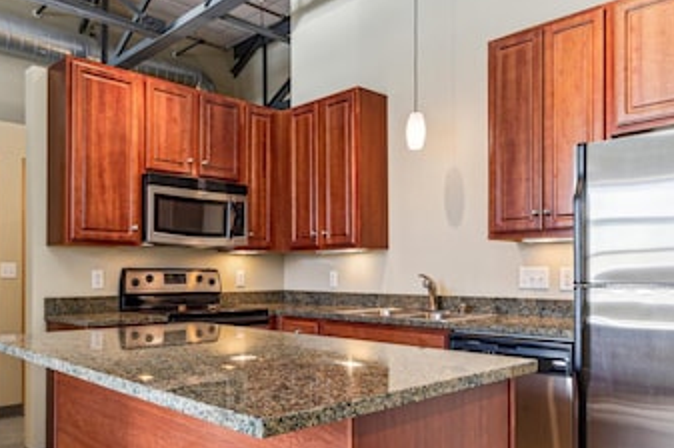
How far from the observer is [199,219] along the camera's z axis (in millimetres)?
4186

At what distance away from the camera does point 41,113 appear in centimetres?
379

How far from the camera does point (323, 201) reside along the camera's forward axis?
4335 millimetres

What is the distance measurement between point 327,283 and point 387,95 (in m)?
1.48

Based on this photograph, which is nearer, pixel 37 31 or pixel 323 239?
pixel 323 239

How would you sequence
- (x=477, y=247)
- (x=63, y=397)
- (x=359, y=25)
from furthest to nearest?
(x=359, y=25) → (x=477, y=247) → (x=63, y=397)

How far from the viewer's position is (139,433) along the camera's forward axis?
5.59 ft

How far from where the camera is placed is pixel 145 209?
153 inches

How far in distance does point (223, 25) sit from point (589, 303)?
5.21 meters

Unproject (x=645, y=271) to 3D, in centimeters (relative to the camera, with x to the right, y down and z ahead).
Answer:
(117, 19, 232)

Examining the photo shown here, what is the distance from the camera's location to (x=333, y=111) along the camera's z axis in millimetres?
4345

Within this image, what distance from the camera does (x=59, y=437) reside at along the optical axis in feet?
7.12

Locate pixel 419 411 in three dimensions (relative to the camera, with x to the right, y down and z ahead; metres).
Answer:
(0.18, 0.41, 1.26)

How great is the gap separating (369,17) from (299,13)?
2.76 feet

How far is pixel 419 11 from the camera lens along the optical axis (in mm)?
4164

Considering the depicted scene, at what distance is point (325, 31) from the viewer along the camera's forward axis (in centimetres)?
484

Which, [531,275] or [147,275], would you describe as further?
[147,275]

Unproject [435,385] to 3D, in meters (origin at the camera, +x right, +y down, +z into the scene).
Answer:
(0.20, 0.34, 1.21)

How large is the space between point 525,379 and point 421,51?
2.34 m

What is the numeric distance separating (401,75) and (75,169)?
2263 millimetres

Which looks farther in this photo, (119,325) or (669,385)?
(119,325)

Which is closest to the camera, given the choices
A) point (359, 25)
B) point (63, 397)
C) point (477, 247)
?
point (63, 397)

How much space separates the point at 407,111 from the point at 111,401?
2.96 metres
